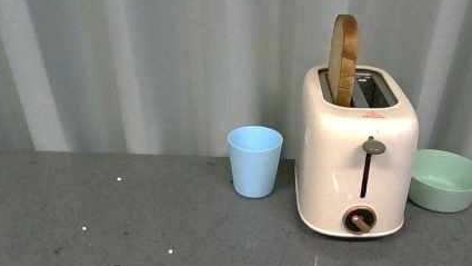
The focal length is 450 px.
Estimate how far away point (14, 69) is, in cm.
66.3
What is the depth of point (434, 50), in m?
0.634
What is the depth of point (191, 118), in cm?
73.8
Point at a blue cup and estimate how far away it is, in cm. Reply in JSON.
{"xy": [254, 145], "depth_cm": 65.0}
